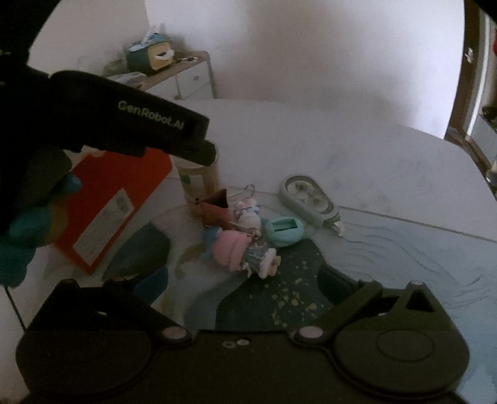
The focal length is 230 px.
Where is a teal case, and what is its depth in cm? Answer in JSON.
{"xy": [284, 231], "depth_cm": 21.1}
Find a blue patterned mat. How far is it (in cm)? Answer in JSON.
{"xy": [403, 258], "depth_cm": 19.2}
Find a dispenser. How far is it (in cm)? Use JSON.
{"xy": [307, 195], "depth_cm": 24.9}
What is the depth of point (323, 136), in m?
0.353
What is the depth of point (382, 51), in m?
0.687
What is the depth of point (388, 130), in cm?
35.9
